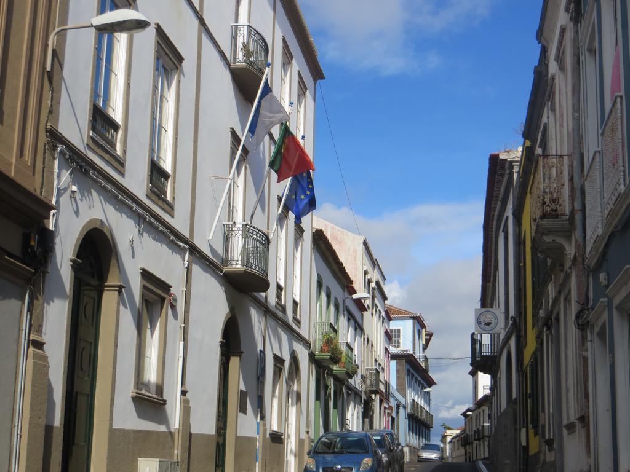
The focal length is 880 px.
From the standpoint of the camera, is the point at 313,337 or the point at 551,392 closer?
the point at 551,392

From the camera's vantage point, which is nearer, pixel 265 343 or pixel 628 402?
pixel 628 402

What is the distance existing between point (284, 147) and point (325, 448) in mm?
6905

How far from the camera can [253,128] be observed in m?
18.7

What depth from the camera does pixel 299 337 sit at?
25859 mm

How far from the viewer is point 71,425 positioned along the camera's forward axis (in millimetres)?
11820

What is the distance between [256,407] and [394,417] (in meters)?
43.0

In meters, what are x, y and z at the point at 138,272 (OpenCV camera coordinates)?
(-2.76, 0.57, 13.66)

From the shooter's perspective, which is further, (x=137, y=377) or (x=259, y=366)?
(x=259, y=366)

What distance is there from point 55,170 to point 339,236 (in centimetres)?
3477

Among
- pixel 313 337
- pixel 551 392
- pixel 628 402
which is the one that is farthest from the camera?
pixel 313 337

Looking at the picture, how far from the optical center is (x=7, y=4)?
10031mm

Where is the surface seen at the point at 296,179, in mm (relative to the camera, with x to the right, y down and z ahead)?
(-484, -1451, 22578)

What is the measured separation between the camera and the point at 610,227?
10539mm

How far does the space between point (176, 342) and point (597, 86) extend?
8.11 metres

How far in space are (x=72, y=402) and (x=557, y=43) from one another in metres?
11.3

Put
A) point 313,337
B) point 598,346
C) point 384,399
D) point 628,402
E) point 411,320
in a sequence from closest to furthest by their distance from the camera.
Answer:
point 628,402 < point 598,346 < point 313,337 < point 384,399 < point 411,320

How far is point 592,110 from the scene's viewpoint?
1296cm

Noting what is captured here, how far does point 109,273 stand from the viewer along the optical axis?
12.8m

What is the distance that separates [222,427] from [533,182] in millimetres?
8224

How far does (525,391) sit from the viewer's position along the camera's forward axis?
25891 millimetres

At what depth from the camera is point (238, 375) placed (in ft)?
63.6

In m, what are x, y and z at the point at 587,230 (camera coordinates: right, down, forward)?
(3.96, -0.08, 12.73)
